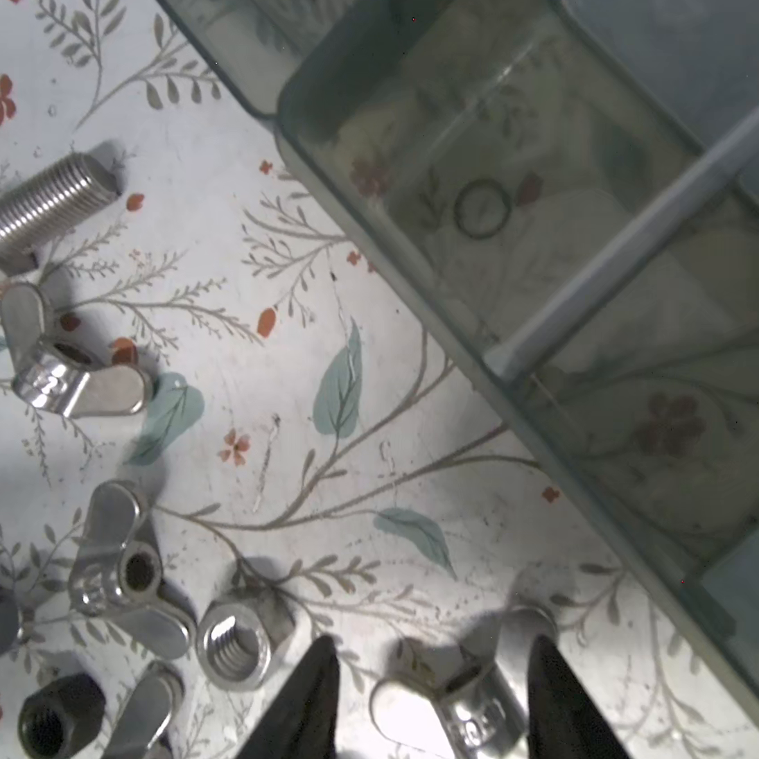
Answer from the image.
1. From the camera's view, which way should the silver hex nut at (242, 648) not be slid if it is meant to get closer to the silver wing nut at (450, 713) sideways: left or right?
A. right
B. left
B. left
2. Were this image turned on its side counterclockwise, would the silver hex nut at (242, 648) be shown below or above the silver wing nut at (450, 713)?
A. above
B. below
B. below
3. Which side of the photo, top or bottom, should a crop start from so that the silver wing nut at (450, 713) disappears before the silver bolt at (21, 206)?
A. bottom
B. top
A. bottom
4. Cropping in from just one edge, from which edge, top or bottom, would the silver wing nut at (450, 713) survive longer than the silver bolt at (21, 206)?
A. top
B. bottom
A. top
